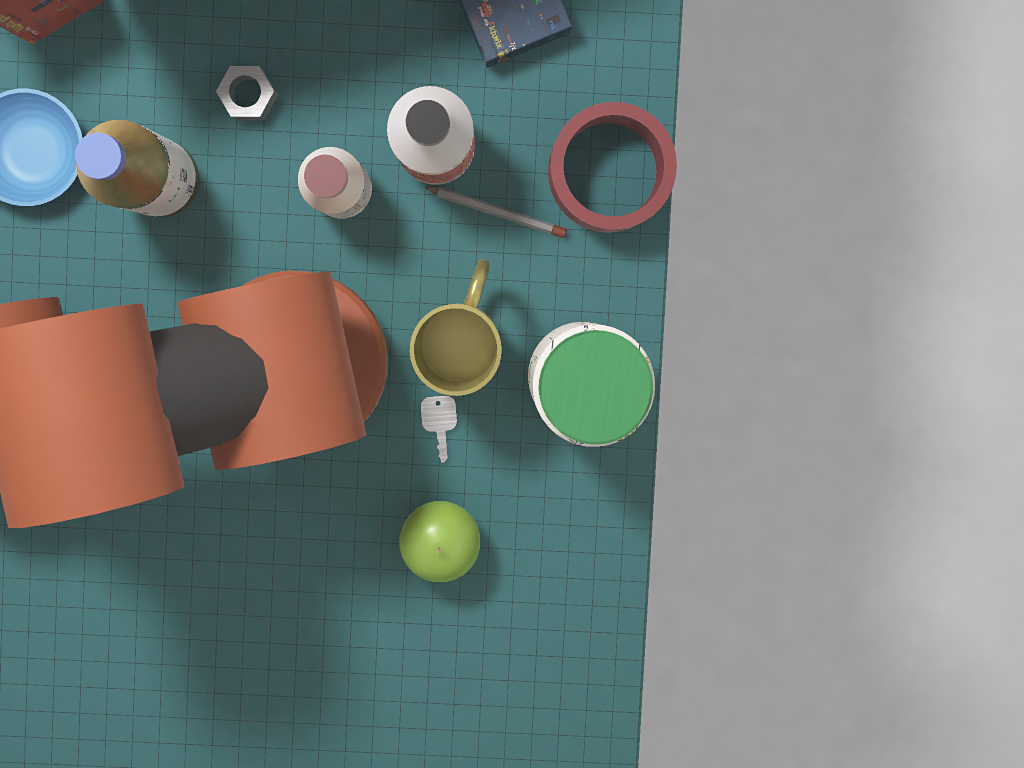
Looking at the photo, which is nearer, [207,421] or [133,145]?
[207,421]

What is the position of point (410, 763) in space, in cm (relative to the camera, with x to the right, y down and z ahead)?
(-8.2, 30.7, 109.4)

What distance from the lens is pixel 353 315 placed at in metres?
1.04

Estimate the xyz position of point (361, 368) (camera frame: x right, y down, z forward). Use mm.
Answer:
(-116, -12, 1039)

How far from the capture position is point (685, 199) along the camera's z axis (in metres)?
1.79

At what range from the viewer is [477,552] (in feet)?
3.43

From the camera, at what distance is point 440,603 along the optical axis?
42.77 inches

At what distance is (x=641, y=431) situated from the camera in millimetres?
1080

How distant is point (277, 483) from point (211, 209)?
223 millimetres

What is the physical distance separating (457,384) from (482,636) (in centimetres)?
20.8

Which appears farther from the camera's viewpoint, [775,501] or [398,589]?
[775,501]

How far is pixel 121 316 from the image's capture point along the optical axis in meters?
0.81

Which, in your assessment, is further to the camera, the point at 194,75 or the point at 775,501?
the point at 775,501

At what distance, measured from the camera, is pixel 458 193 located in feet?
3.48

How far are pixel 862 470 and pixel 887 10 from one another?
61.0 cm

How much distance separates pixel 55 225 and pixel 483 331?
34.6cm

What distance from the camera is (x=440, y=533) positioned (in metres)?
1.03

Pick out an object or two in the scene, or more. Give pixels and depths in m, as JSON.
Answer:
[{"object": "nut", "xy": [230, 86], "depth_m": 1.041}, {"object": "mug", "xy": [457, 343], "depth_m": 1.069}]
